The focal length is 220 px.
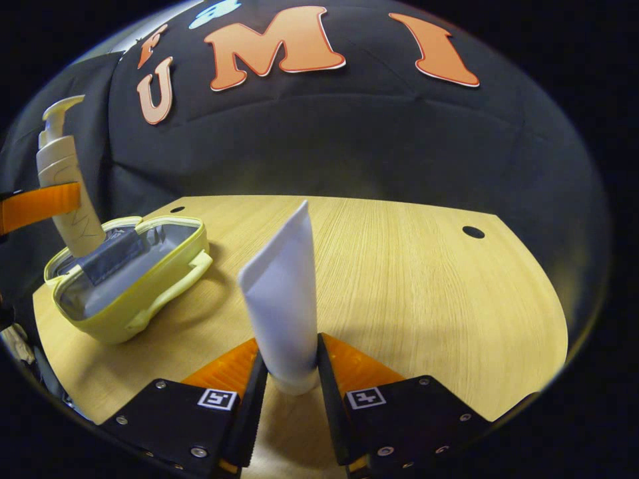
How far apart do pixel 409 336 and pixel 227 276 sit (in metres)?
0.266

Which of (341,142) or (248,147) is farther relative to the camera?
(248,147)

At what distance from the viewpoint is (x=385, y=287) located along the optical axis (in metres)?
0.271

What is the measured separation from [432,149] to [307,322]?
506mm

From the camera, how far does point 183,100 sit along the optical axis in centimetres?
43.2

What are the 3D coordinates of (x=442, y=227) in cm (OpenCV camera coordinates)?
(27.1, -3.2, 41.1)

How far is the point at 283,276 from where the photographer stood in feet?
0.275

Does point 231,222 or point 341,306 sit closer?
point 341,306

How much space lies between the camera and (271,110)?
43.9 centimetres

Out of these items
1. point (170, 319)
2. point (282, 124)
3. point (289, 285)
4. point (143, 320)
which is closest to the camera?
point (289, 285)

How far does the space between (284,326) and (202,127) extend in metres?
0.688

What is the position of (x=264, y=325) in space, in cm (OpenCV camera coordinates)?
(-2.3, 4.2, 8.4)

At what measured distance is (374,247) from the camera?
0.357m

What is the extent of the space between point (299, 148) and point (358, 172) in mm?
166

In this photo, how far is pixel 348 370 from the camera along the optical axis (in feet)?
0.299

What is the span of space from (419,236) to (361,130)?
0.295 meters

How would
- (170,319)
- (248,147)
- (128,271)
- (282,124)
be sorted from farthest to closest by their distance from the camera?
(248,147)
(282,124)
(128,271)
(170,319)

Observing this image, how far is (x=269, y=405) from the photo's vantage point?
0.124m

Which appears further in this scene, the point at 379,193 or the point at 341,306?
the point at 379,193

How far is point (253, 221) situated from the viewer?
471 millimetres

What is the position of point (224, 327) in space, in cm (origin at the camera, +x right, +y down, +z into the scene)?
(-10.7, 11.7, 21.2)

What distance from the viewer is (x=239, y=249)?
1.213 feet

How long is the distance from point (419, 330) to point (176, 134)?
33.62 inches
